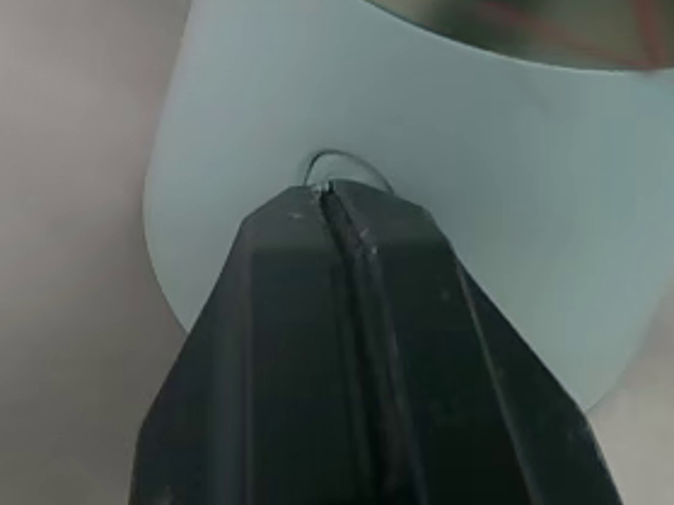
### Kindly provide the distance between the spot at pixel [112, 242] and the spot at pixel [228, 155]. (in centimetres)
3.6 centimetres

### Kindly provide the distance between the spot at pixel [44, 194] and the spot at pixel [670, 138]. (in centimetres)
8.9 centimetres

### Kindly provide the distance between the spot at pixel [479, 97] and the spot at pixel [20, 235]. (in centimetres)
7.6 centimetres

